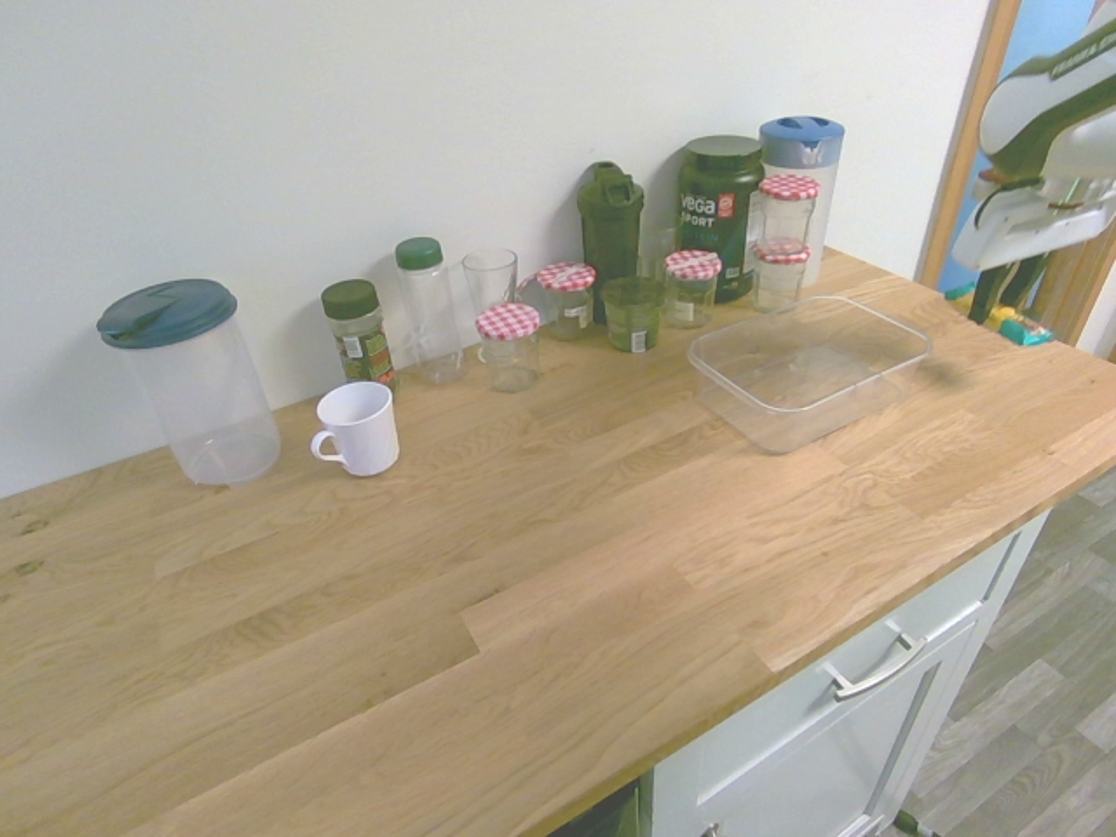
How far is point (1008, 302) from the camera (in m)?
0.84
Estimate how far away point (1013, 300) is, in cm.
83.5
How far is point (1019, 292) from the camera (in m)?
0.83
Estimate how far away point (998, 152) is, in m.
0.61
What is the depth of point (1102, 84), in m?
0.50
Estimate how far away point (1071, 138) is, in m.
0.57
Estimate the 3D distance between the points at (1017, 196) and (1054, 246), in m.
0.10
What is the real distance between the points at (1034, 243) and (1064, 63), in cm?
26.5
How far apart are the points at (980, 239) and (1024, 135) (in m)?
0.16
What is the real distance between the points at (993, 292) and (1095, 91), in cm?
33.4
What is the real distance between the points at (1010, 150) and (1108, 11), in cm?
16.6
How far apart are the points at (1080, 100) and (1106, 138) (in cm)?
8.4
